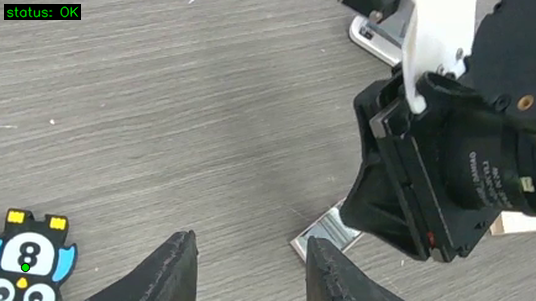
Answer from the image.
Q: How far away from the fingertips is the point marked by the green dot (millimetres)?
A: 219 millimetres.
